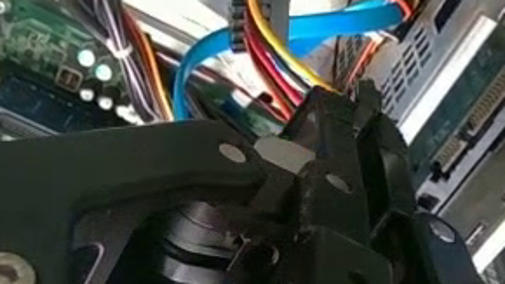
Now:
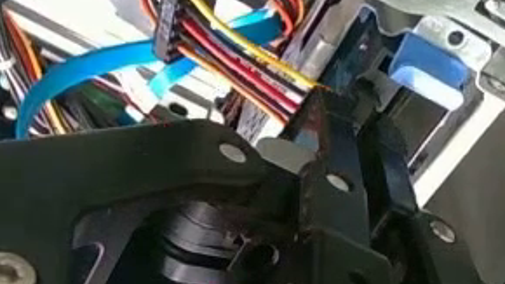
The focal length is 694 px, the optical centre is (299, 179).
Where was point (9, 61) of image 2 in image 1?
[127, 50]
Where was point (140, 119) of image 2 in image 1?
[247, 104]
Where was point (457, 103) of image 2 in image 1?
out of view
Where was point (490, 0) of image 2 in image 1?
out of view
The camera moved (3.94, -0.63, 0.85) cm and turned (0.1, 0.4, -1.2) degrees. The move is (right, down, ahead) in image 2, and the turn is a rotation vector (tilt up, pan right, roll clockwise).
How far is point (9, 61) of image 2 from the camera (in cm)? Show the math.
In image 1: (127, 50)
Lens distortion: small
With the camera's turn undone = (127, 50) rotated by (-0.1, -0.4, 1.2) degrees = (125, 47)
Parallax in x = 125 − 9 = 116 px
Pixels from centre = 125 − 299 = -174 px
Depth = (focal length × move right − pixels from centre × move ahead) / parallax = (694 × 3.94 − (-174) × 0.85) / 116 = (2734.36 − (-147.9)) / 116 = 2882.26 / 116 = 24.8 cm
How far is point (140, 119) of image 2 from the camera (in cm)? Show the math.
In image 1: (247, 104)
Lens distortion: small
With the camera's turn undone = (247, 104) rotated by (-0.1, -0.4, 1.2) degrees = (244, 104)
Parallax in x = 244 − 140 = 104 px
Pixels from centre = 244 − 299 = -55 px
Depth = (focal length × move right − pixels from centre × move ahead) / parallax = (694 × 3.94 − (-55) × 0.85) / 104 = (2734.36 − (-46.75)) / 104 = 2781.11 / 104 = 26.7 cm
